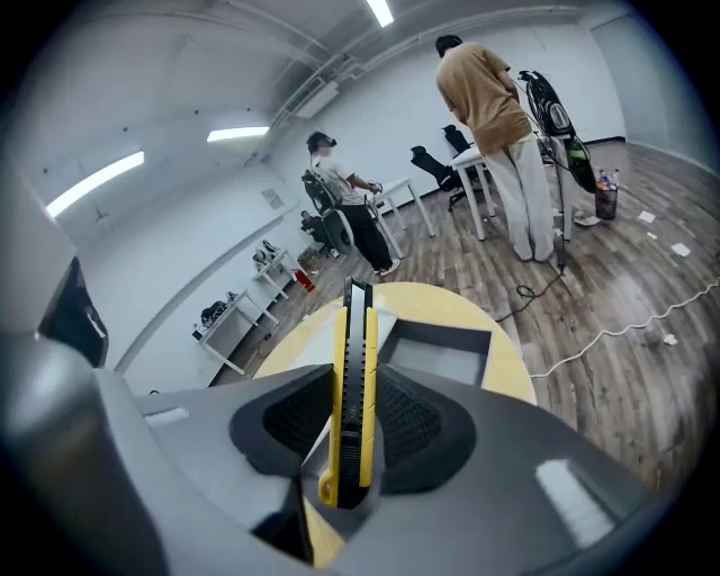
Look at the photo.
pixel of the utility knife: (351, 387)
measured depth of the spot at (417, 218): 2.44m
